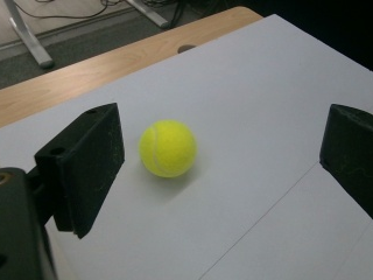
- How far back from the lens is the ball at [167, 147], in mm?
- 269 mm.
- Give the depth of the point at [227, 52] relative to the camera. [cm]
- 48.1 cm.
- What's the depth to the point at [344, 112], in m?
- 0.086 m.
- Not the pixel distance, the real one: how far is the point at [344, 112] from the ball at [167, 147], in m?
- 0.199 m.
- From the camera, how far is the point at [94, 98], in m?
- 0.387 m.
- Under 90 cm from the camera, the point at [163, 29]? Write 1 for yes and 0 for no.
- 0
